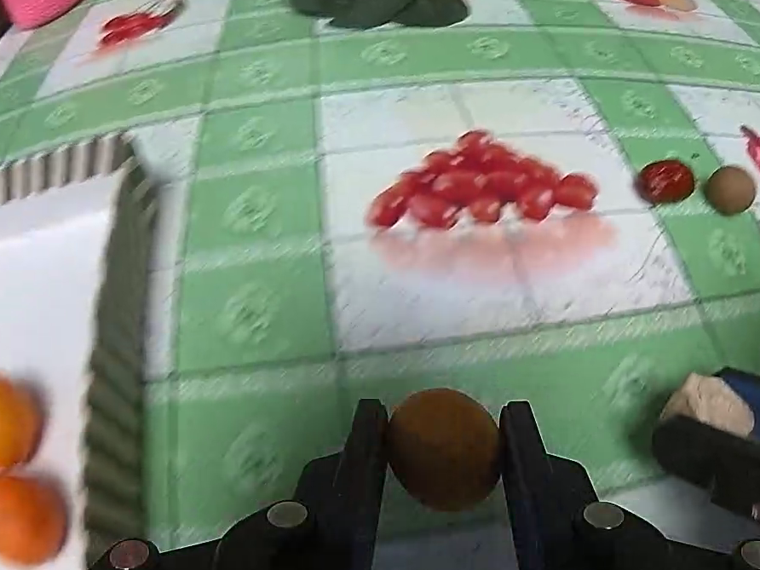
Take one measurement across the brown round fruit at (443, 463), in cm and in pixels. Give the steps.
Actual size ~ 2.7 cm
Edges: (443, 388), (443, 510)
Size in the image = 510 - 388 = 122 px
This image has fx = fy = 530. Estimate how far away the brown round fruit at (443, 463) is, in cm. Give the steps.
Depth = focal length * actual size / size in the image = 530 * 2.7 / 122 = 11.7 cm
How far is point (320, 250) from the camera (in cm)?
19.1
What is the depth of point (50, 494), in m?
0.126
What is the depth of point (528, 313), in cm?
18.2
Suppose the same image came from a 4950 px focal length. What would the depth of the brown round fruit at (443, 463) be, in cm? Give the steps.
Depth = focal length * actual size / size in the image = 4950 * 2.7 / 122 = 109.5 cm
